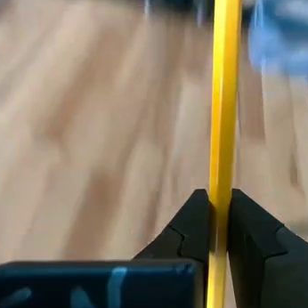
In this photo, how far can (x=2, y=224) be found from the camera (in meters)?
0.31

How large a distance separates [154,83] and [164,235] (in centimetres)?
40.3

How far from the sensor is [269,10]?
20.74 inches

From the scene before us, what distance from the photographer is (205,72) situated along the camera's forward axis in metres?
0.48

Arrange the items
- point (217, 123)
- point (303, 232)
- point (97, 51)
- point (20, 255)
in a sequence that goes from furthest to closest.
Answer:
1. point (97, 51)
2. point (303, 232)
3. point (20, 255)
4. point (217, 123)

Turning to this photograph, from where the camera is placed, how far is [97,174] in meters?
0.35

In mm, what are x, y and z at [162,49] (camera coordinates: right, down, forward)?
(16, -182, 504)

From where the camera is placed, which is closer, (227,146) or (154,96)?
(227,146)

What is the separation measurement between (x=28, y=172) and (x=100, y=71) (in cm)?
19.3

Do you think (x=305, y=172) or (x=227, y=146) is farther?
(x=305, y=172)

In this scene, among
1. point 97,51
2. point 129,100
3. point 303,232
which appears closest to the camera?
point 303,232

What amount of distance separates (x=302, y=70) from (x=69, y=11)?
17.04 inches

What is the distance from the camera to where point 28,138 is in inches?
14.64

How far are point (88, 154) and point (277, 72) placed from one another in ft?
1.19

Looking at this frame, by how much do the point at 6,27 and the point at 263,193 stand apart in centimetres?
47.3

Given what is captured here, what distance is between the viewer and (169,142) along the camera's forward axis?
388 mm

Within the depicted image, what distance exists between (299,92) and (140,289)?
523 millimetres

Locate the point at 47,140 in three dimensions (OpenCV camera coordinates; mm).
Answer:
(-129, -17, 373)

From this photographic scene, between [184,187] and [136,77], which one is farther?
[136,77]

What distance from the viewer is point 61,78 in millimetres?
437

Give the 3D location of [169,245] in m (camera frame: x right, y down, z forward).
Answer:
(0.004, 0.020, 0.065)

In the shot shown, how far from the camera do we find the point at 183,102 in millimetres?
433

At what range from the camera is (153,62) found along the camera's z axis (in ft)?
1.57
